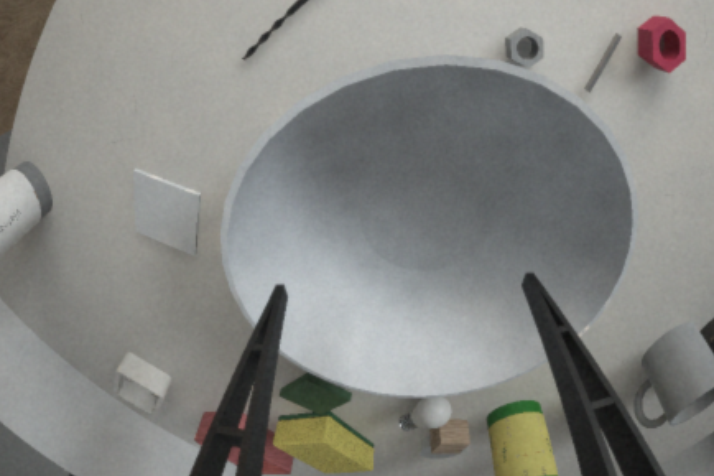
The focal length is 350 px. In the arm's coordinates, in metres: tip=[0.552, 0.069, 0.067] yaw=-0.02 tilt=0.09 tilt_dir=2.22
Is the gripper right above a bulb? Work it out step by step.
Bulb: at (426, 414)
Where the gripper would land: (402, 194)
Gap right in the picture ≈ 0.024 m
Gap up in the picture ≈ -0.204 m
Picture right, in the arm's axes = (cos(yaw), sin(yaw)) = (cos(-0.02), sin(-0.02)) = (1.000, -0.020)
Picture up, in the arm's axes = (-sin(yaw), cos(yaw)) = (0.020, 1.000)
Move = gap right · picture right + gap up · picture up = 0.024 · (1.000, -0.020) + (-0.204) · (0.020, 1.000) = (0.020, -0.204) m
Goal = tip + move = (0.552, 0.069) + (0.020, -0.204) = (0.572, -0.135) m
Distance to move = √(0.020² + (-0.204)²) = 0.205 m
Lined up (within 0.02 m)? 0.205 ≥ 0.02, so no
